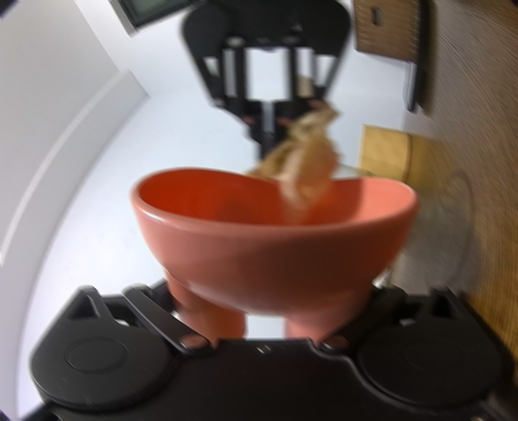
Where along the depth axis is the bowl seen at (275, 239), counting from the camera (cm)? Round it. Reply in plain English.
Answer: I'd say 6 centimetres.
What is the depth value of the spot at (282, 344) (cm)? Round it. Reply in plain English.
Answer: Roughly 6 centimetres.
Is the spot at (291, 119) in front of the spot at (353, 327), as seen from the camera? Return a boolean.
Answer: false
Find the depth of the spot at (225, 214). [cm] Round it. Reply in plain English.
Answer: 13 centimetres or so.
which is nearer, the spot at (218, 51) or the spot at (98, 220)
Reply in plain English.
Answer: It's the spot at (218, 51).
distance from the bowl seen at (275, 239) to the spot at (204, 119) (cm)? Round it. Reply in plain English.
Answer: About 127 centimetres, straight-line.
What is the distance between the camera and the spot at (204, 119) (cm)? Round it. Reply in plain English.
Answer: The depth is 117 centimetres.
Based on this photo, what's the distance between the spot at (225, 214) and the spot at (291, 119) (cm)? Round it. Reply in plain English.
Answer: Just about 8 centimetres.
